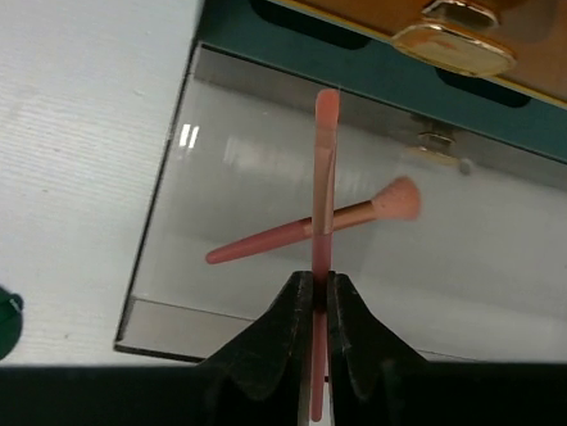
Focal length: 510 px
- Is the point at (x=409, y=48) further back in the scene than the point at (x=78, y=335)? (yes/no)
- No.
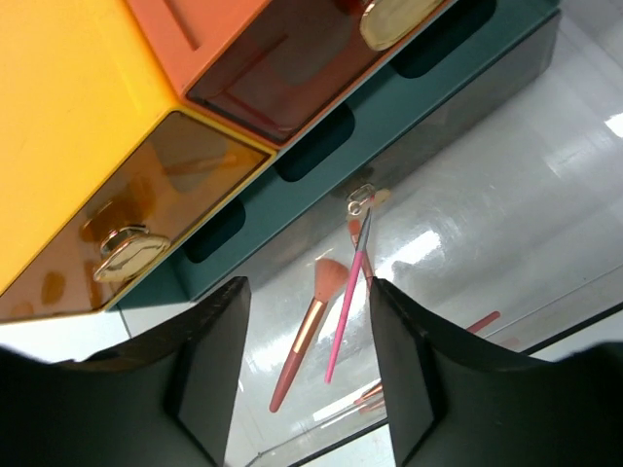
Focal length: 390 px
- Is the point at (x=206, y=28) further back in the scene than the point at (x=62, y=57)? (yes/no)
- No.
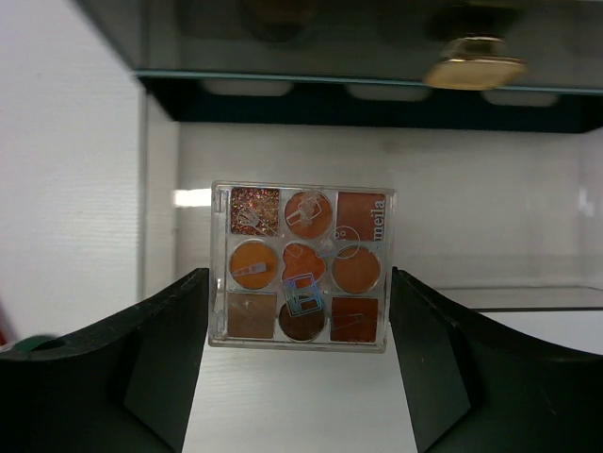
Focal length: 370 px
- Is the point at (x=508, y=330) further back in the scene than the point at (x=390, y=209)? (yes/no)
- No.
